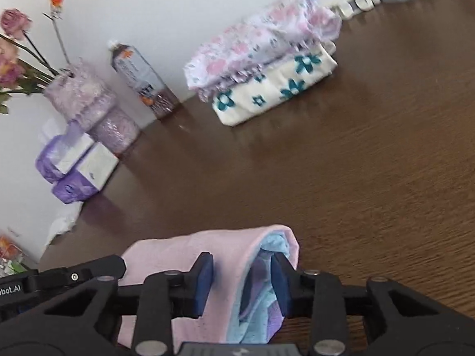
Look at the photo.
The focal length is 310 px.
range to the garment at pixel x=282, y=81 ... 332 mm
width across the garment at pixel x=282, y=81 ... 44 mm
